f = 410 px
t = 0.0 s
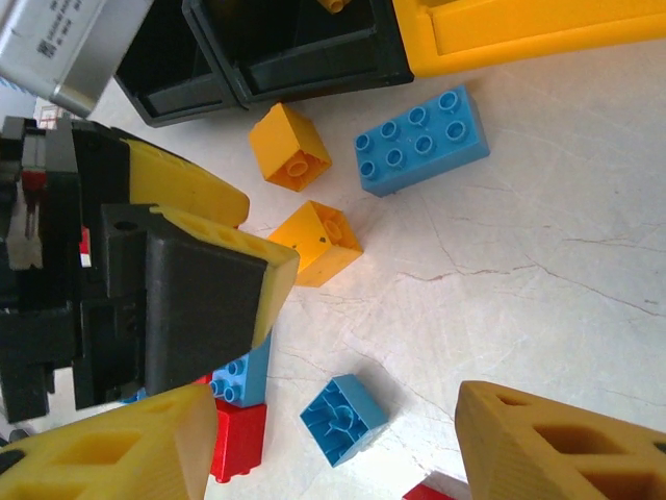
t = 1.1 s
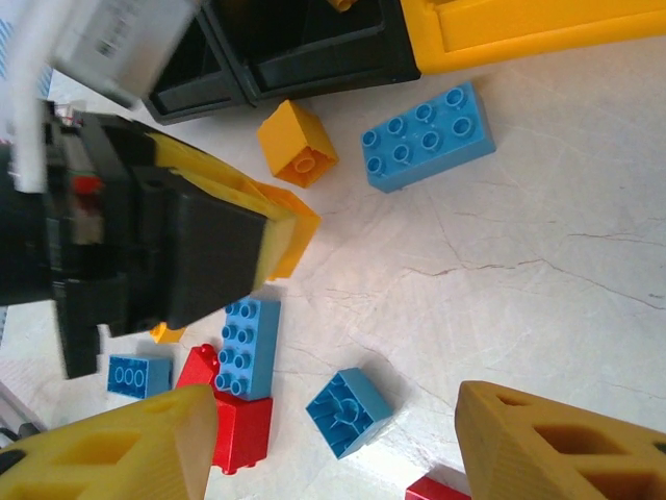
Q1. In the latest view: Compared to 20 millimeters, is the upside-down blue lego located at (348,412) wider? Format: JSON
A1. {"value": true}

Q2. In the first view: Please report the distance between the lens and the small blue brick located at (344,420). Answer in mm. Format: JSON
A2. {"value_mm": 217}

